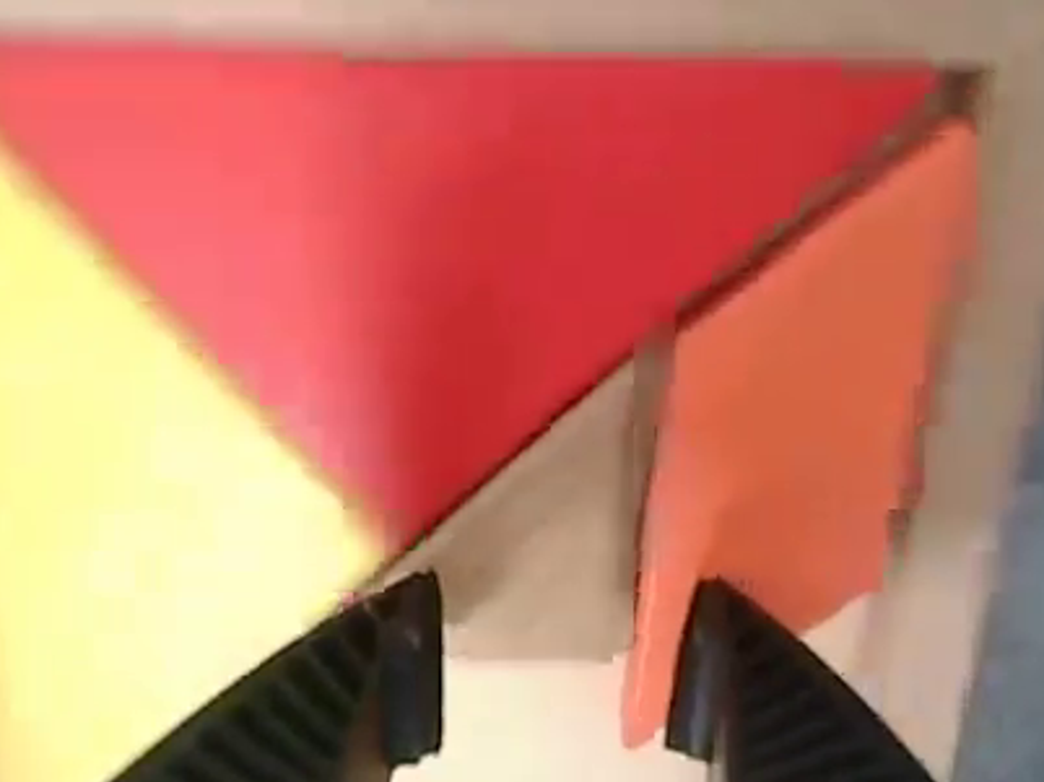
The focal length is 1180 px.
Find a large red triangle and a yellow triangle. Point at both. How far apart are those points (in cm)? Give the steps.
Large red triangle: pixel (414, 250), depth ≈ 12.0 cm
Yellow triangle: pixel (141, 541), depth ≈ 13.4 cm
Difference across the image ≈ 4.4 cm
Depth difference = 13.4 - 12.0 = 1.4 cm
Total distance = sqrt(difference across the image^2 + depth difference^2) = sqrt(4.4^2 + 1.4^2) = 4.6 cm
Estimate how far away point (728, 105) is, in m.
0.11
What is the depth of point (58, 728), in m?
0.14
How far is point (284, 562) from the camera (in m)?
0.13
